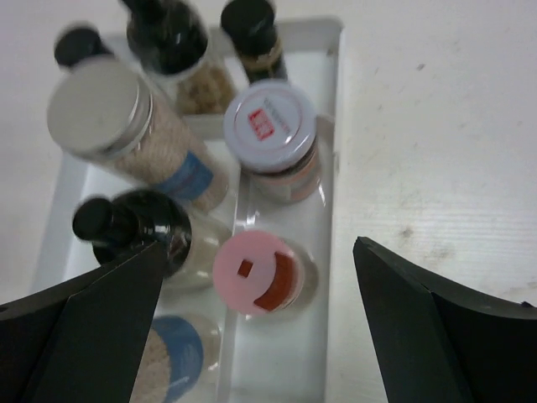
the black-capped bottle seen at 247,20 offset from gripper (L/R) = left by 0.4 inches
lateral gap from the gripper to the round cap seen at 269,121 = right by 0.2 inches
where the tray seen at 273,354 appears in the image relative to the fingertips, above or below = below
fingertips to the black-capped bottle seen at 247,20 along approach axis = 6.6 inches
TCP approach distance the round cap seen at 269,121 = 3.8 inches
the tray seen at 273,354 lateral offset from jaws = right by 0.3 inches
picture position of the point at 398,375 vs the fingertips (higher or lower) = lower
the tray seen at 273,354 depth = 10.6 inches
